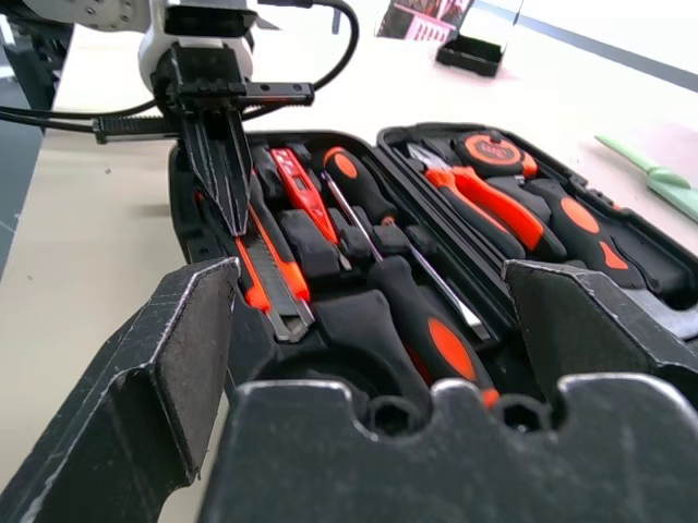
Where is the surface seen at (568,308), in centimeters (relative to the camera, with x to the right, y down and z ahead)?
(4.0, 0.9, 7.7)

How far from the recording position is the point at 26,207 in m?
0.249

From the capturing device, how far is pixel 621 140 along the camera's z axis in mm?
517

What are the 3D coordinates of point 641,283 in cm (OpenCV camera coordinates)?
(17.0, 1.4, 24.5)

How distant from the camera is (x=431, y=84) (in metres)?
0.573

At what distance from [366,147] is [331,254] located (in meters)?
0.121

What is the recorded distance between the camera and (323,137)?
0.322 m

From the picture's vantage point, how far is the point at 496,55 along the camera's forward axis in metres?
0.659

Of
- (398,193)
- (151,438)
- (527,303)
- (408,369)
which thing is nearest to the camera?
(151,438)

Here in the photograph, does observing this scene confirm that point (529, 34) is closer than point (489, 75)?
No

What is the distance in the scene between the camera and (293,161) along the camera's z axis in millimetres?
293

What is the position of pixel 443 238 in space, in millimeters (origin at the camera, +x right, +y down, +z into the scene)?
(57, -12, 251)

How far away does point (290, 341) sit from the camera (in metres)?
0.179

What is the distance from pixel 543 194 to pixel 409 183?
0.332 ft

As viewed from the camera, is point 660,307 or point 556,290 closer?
point 556,290

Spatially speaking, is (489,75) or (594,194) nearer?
(594,194)

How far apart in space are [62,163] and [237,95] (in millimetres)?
148

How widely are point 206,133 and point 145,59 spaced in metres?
0.052

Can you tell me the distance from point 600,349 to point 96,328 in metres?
0.199

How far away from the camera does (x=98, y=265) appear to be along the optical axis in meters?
0.223

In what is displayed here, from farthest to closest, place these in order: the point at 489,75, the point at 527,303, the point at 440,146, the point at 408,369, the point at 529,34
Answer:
1. the point at 529,34
2. the point at 489,75
3. the point at 440,146
4. the point at 408,369
5. the point at 527,303

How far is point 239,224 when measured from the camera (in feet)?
0.713
